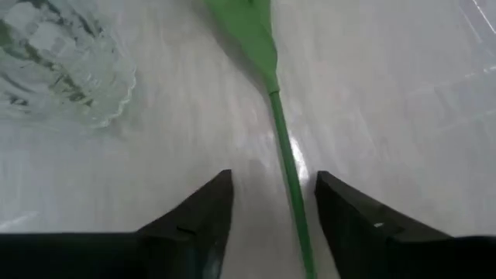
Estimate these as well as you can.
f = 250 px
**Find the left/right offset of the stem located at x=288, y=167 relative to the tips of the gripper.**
3 millimeters right

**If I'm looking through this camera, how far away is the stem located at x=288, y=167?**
94 millimeters

